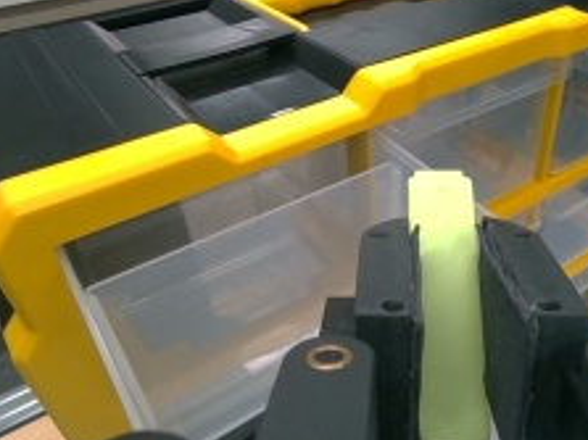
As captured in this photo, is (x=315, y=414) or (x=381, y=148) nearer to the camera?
(x=315, y=414)

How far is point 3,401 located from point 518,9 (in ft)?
4.535

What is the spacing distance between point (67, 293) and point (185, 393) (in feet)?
0.176

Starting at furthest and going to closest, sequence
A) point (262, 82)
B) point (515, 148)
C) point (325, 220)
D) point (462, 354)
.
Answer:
1. point (515, 148)
2. point (262, 82)
3. point (325, 220)
4. point (462, 354)

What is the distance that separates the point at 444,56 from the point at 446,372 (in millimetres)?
170

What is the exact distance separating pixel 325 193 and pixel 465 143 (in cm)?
10.2

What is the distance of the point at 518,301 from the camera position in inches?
2.98

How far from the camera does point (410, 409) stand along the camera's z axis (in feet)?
0.253

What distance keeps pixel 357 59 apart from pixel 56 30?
5.68 inches

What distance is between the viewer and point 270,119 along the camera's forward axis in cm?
21.1

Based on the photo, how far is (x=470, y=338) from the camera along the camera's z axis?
8.8 cm

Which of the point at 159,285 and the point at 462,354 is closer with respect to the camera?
the point at 462,354

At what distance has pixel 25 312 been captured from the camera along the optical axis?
0.604ft

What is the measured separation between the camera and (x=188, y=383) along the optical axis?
0.206 meters

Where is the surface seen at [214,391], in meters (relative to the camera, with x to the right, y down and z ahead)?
(-0.028, 0.063, 0.214)

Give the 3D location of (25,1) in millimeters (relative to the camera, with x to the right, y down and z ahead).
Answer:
(-497, -411, 1176)

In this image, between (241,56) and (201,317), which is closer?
(201,317)

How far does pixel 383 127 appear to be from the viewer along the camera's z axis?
22.4cm

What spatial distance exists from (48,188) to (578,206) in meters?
0.290

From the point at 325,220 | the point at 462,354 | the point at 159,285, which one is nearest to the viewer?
the point at 462,354

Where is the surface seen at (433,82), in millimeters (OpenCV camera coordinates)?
(56, -55, 224)

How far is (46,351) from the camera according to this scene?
0.632ft

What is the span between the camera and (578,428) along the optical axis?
0.222ft
